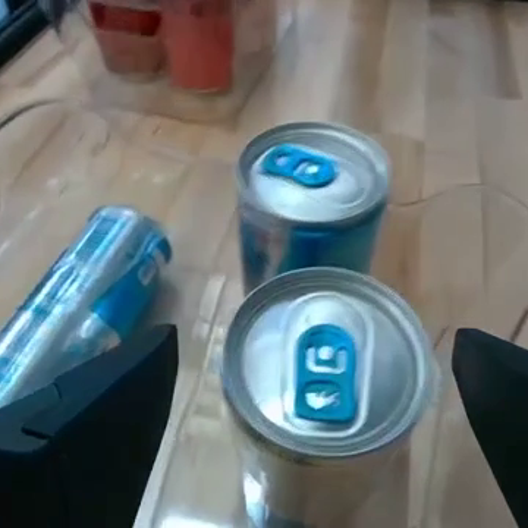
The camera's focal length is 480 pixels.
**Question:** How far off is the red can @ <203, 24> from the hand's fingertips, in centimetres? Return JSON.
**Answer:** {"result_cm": 33.1}

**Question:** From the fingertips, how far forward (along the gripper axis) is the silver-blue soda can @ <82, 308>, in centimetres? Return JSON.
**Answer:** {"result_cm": 10.9}

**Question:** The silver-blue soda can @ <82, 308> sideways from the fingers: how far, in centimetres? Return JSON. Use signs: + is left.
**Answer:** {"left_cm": 10.2}

